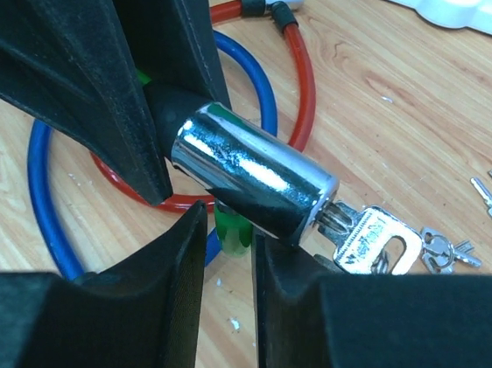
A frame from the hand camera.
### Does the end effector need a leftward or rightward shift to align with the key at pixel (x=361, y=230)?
Right

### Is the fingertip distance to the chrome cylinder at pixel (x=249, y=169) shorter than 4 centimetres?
No

